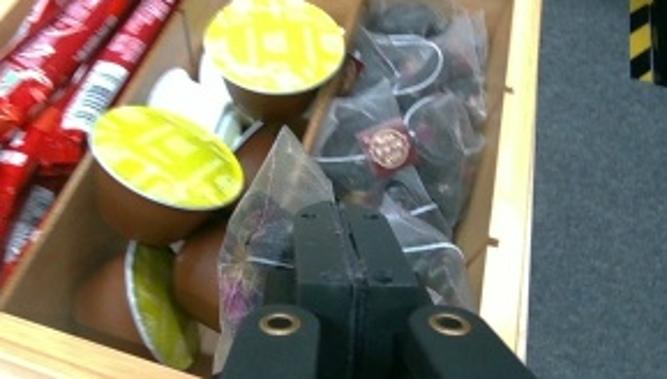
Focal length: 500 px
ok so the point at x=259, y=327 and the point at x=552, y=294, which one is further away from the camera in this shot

point at x=552, y=294

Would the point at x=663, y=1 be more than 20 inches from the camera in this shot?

yes

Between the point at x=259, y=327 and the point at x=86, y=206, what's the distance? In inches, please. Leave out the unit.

4.9

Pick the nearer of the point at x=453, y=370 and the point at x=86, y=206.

point at x=453, y=370

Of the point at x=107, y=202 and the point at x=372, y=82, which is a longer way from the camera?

point at x=372, y=82

